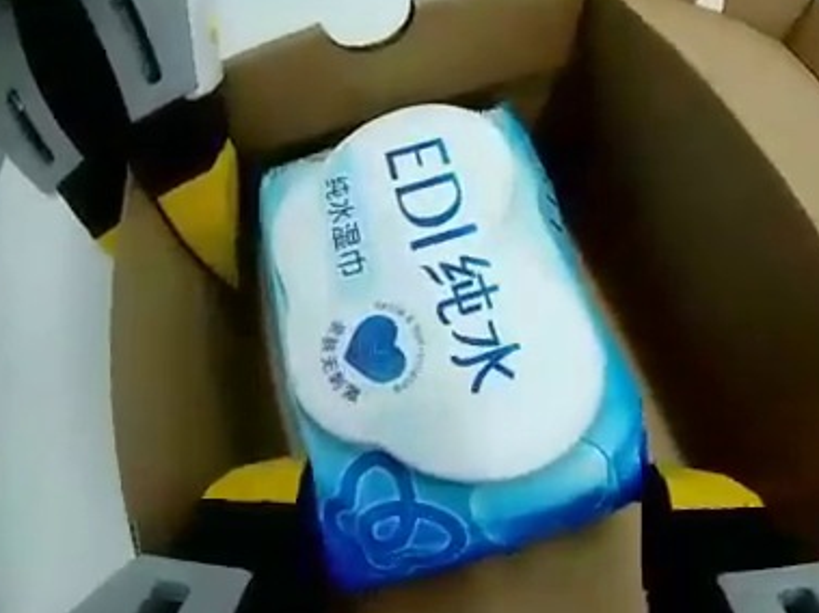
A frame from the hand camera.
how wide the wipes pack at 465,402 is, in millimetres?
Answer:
76 mm, roughly.
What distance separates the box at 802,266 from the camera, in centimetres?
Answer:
8.6 cm or so.
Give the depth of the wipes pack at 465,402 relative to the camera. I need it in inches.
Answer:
About 3.8 in from the camera.
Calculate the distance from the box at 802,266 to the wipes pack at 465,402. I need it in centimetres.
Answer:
That's roughly 8.5 cm.
